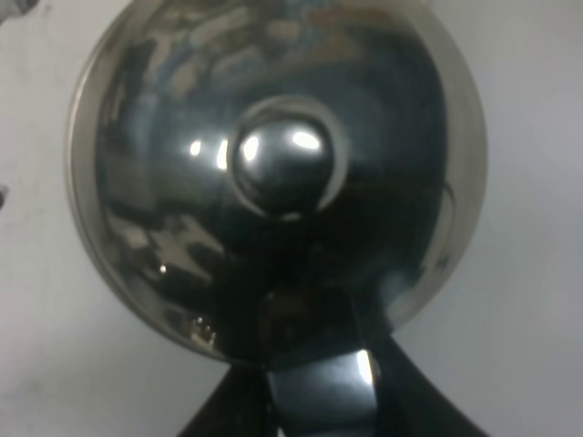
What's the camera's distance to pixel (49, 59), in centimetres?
18cm, roughly.

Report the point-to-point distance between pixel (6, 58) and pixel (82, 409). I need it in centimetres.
Straight line: 13cm.

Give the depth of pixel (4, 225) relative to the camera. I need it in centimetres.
19cm, roughly.

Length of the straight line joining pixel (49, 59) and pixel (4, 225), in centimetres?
Straight line: 6cm.

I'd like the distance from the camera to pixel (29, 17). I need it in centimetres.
The camera is 18cm from pixel (29, 17).

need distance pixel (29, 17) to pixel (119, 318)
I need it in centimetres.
It's about 11cm.

